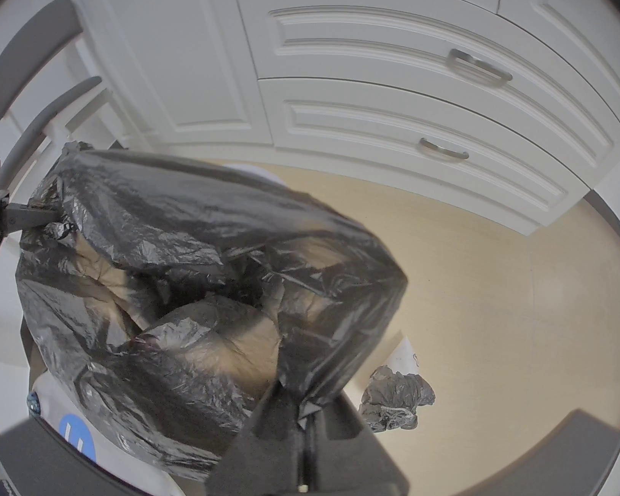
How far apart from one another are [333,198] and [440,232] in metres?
0.283

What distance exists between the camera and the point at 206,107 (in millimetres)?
416

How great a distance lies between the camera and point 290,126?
428 millimetres

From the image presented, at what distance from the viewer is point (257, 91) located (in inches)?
14.17

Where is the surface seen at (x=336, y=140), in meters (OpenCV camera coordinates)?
(0.062, -0.249, 0.428)

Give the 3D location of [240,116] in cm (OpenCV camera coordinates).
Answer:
(-17.0, -33.5, 43.0)

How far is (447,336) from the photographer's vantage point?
0.339 metres

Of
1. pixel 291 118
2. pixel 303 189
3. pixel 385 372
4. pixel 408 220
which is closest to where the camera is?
pixel 385 372

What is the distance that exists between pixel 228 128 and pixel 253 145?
88 mm

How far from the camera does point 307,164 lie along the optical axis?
1.751ft

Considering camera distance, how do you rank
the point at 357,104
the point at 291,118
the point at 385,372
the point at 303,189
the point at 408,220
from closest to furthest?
the point at 385,372
the point at 357,104
the point at 291,118
the point at 408,220
the point at 303,189

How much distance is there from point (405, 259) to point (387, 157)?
0.236 m

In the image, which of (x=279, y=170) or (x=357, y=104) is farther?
(x=279, y=170)

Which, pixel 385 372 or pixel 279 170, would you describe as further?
pixel 279 170

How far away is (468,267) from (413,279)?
16.0cm

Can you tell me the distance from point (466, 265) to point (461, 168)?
0.740 ft

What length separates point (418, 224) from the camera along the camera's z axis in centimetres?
45.7

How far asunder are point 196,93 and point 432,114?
1.757 ft

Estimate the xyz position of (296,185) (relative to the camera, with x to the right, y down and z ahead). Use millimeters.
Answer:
(-37, -174, 534)

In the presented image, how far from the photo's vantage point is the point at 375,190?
50.7 cm

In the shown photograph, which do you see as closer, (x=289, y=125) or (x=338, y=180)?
(x=289, y=125)

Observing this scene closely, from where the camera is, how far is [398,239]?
44.3 centimetres

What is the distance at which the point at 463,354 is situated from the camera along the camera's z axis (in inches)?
12.51
